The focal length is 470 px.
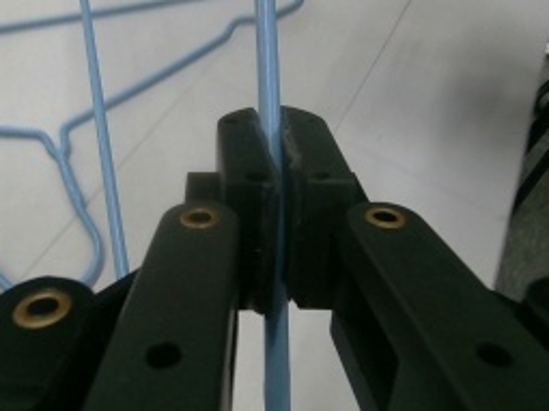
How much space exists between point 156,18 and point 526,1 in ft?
0.97

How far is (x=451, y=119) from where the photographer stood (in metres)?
0.30

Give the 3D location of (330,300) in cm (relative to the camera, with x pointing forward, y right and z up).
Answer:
(9.1, 1.0, -1.8)

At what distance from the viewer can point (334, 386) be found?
8.17 inches

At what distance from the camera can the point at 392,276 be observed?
0.220 ft

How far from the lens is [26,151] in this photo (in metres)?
0.24

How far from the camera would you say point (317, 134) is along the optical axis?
10.3cm

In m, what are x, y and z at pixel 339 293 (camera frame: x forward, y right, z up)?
(0.088, 0.012, -0.016)

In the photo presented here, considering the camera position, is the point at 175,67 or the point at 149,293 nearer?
the point at 149,293

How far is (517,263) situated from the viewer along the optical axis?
0.99m

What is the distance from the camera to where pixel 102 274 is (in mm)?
214

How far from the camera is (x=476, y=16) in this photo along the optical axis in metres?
0.37

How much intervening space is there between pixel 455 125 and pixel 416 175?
0.05 m

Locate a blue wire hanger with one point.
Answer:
(265, 29)

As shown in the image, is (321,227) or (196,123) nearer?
(321,227)

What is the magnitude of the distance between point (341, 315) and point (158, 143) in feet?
0.64

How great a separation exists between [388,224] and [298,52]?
0.26 meters

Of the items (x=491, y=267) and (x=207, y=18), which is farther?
(x=207, y=18)
